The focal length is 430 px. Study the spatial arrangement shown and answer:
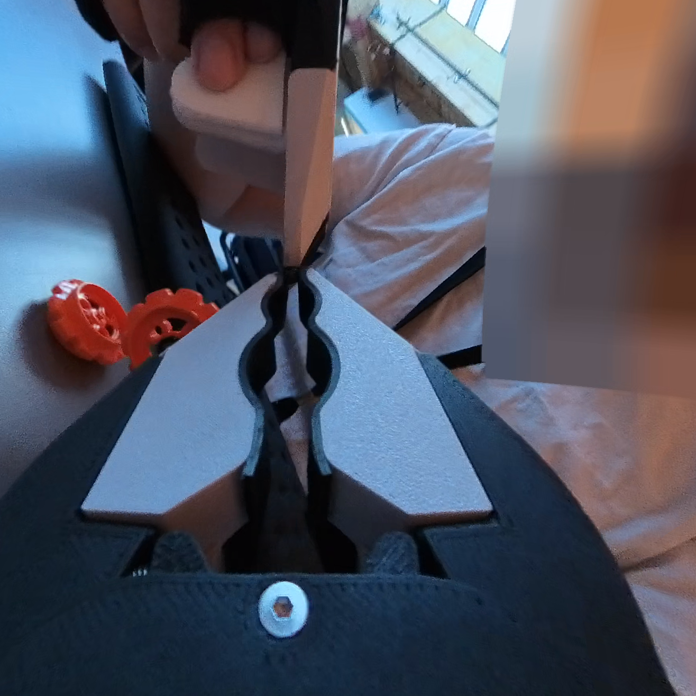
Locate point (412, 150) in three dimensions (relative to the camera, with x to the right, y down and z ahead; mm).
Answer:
(59, -194, 409)

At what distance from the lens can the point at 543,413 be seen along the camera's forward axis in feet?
1.065

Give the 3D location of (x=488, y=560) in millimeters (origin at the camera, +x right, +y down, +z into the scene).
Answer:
(18, 29, 64)

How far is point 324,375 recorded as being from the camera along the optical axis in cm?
10.5

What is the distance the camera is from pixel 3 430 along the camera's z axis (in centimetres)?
11.6

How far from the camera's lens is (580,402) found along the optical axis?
1.060ft

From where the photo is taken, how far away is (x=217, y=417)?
0.079 meters

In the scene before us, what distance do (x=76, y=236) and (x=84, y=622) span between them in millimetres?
204

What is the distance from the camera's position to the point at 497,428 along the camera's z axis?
8.3 centimetres

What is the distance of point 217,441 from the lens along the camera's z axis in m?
0.075

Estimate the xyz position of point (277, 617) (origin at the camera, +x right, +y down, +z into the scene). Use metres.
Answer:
(-0.009, 0.033, 0.055)

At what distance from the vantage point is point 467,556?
0.211 feet

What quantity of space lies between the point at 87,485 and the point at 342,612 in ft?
0.143

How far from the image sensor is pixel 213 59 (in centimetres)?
12.8
